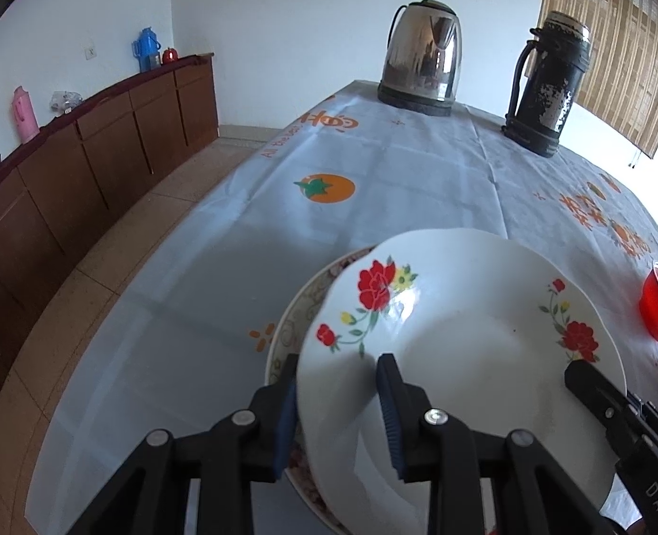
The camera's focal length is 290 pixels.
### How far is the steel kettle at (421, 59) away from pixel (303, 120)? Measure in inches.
approximately 10.7 inches

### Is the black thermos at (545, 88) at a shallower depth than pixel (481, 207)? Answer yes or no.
no

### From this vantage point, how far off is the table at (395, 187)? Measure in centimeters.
approximately 28.5 centimeters

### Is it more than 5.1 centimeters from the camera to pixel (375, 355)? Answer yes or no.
yes

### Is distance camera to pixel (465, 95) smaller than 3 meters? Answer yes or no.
yes

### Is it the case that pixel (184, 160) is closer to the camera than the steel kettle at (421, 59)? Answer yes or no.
no

